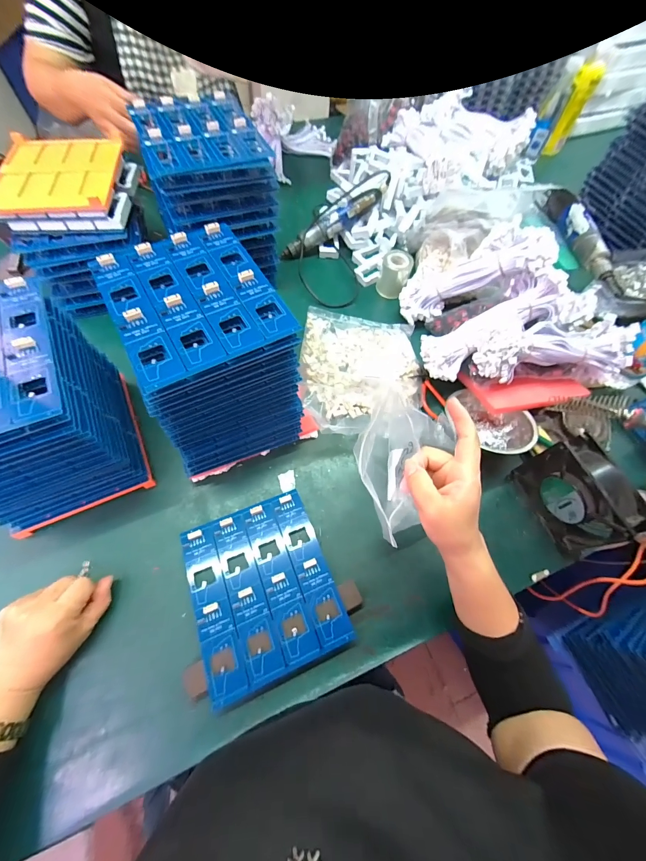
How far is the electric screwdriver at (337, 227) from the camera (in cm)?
65.4
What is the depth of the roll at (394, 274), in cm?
62.3
